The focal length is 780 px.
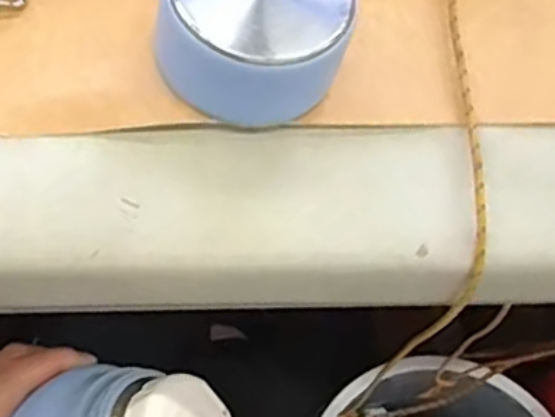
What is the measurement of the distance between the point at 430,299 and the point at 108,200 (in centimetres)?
13.6

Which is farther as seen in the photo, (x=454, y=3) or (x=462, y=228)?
(x=454, y=3)

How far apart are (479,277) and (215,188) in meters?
0.105

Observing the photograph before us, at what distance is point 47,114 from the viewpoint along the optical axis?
0.296 metres

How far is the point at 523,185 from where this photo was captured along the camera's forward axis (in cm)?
31.4

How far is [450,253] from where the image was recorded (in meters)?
0.302

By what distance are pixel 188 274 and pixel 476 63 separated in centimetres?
14.6

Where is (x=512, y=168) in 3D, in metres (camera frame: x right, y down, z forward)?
(0.090, -0.015, 0.316)

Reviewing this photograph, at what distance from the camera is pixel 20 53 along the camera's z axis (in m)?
0.306

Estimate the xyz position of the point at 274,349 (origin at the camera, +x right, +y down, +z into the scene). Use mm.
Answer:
(-4, 130, 724)

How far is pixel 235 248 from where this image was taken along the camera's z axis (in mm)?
290

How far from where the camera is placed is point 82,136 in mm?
296

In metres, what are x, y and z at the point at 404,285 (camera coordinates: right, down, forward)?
(0.049, 0.030, 0.316)

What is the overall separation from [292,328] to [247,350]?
47 millimetres

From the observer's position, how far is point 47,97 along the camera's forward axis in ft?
0.977

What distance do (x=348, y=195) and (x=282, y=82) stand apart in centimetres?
5.2

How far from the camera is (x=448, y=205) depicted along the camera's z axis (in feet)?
1.004

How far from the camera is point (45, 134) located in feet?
0.966

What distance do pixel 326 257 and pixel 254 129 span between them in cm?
5.6
